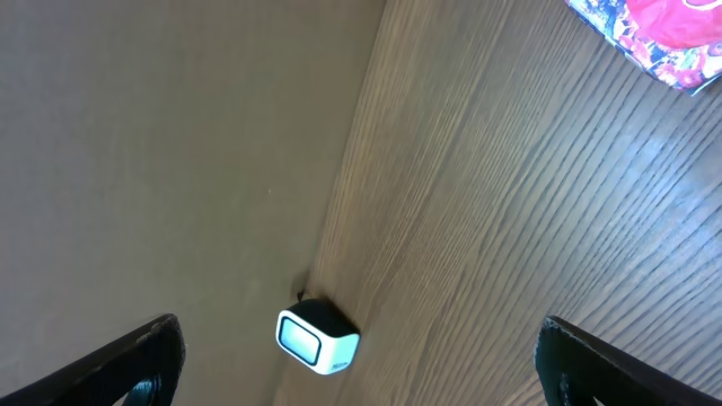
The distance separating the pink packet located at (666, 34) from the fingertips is 11 inches.
